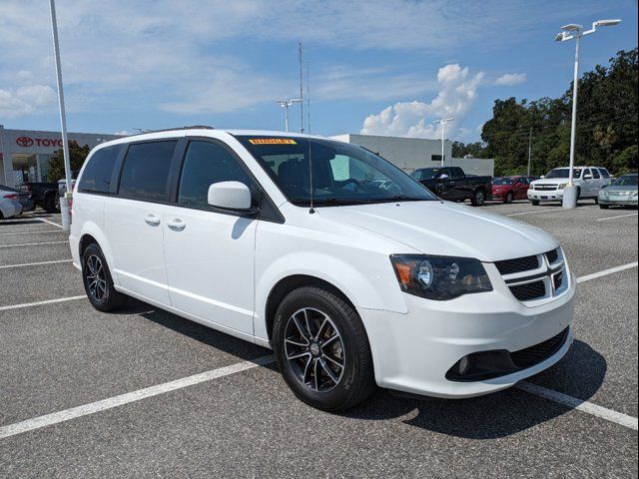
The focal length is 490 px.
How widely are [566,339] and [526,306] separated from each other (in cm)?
67

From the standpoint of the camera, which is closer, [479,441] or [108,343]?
[479,441]

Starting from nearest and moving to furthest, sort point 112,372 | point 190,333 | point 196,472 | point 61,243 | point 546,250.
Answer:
point 196,472
point 546,250
point 112,372
point 190,333
point 61,243

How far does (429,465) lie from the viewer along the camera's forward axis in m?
2.52

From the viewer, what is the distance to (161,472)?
2496 mm

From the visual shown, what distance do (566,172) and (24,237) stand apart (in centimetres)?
2177

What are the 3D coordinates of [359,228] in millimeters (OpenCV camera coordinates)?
(243, -69, 2930)

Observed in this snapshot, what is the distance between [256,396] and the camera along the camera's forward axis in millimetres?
3312

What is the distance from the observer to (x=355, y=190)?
3846mm

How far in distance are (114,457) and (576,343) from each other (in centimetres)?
365

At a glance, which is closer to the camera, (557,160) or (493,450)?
(493,450)

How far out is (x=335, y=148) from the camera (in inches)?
171

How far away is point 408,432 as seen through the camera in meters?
2.84

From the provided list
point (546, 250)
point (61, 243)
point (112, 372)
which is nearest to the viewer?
point (546, 250)

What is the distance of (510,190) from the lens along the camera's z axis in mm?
25094

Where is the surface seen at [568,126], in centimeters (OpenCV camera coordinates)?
(113, -51, 221)

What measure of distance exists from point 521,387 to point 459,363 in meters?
1.07

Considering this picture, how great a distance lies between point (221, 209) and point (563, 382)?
2752 millimetres

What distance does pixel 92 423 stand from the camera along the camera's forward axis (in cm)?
299

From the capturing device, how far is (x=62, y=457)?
264 centimetres

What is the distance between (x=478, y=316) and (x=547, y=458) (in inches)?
32.5

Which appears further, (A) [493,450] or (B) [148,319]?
(B) [148,319]

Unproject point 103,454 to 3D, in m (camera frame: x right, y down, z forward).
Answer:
(-1.18, 1.17, 2.66)
